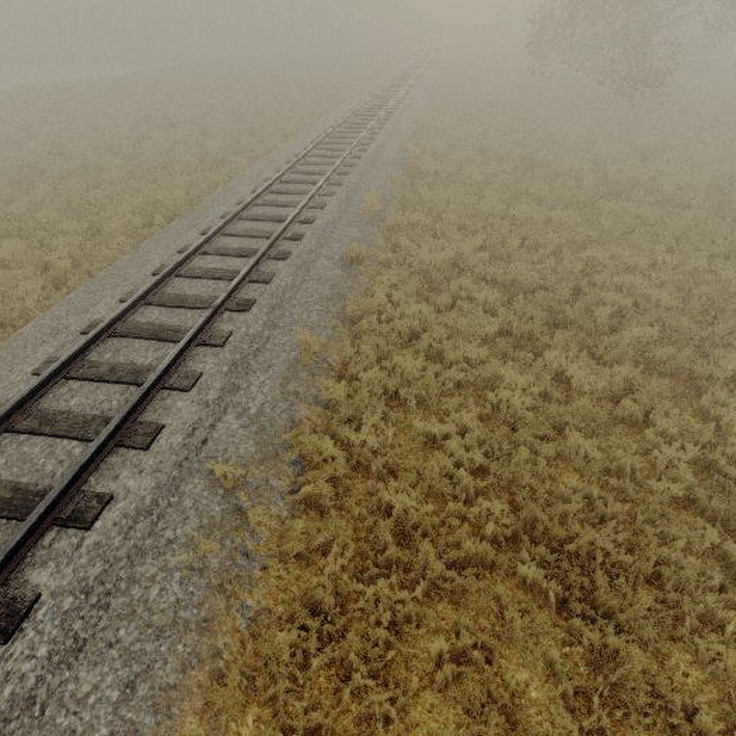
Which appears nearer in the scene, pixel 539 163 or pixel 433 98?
pixel 539 163

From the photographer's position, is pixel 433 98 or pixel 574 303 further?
pixel 433 98

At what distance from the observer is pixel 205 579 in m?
4.45

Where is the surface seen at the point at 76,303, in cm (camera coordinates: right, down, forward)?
(-559, -124, 865)

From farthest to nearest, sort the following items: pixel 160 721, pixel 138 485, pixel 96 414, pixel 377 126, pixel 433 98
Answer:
pixel 433 98, pixel 377 126, pixel 96 414, pixel 138 485, pixel 160 721

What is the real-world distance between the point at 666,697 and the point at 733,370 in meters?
5.57

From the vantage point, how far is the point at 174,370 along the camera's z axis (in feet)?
21.8

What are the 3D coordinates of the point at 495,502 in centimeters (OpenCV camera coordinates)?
(148, 156, 519)

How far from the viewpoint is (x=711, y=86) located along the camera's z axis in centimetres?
3203

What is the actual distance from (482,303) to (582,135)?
17450mm

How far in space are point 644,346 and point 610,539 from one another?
14.8ft

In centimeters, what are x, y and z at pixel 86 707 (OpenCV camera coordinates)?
(-225, 270, 364)

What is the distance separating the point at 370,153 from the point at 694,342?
13.3 metres

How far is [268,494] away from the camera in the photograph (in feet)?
17.4

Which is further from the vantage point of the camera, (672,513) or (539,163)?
(539,163)

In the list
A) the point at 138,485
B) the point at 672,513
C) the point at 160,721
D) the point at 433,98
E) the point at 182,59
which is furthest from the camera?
the point at 182,59

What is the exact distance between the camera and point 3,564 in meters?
4.28

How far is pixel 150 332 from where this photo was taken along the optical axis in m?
7.45

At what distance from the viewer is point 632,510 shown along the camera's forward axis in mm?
5579

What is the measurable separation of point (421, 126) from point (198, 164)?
11.1 metres

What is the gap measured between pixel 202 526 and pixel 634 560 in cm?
467

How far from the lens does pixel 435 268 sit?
9.84 metres
